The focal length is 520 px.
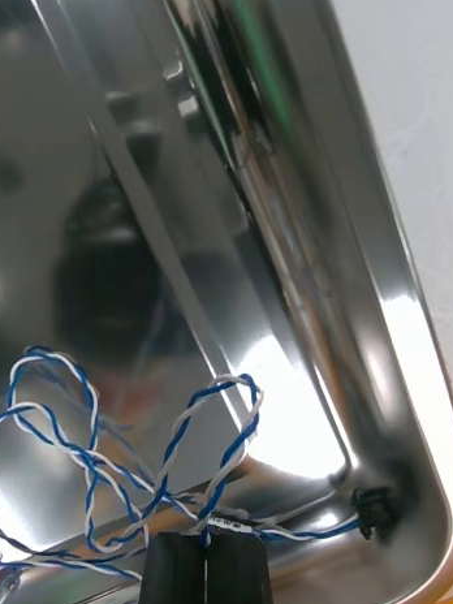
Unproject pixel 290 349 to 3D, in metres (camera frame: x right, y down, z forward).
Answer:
(0.020, 0.015, 0.161)

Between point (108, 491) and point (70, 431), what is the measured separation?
25mm

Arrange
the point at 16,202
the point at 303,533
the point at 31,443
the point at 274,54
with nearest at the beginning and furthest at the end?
the point at 274,54 → the point at 16,202 → the point at 31,443 → the point at 303,533

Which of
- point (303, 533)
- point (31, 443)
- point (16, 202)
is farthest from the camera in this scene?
point (303, 533)

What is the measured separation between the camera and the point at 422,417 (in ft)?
0.46

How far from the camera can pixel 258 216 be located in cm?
14.6

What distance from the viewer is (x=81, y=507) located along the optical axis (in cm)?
16.8

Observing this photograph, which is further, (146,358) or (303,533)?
(303,533)

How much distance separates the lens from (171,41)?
0.425 feet

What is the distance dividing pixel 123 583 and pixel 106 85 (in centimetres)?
16.3

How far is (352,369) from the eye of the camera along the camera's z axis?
156mm

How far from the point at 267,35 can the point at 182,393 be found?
4.03 inches

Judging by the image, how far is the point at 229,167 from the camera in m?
0.14

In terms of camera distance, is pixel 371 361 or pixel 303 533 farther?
pixel 303 533

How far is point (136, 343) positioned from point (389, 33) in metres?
0.11

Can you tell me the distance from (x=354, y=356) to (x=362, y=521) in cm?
6.3

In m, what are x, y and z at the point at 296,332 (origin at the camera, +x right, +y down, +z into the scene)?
(0.021, 0.009, 0.159)

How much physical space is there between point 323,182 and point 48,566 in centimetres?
15.5

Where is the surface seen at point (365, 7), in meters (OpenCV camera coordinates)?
(0.036, -0.078, 0.135)

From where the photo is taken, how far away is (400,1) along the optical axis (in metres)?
0.14

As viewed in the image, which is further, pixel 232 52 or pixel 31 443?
pixel 31 443

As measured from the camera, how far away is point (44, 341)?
15.0 cm

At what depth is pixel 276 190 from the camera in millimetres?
140
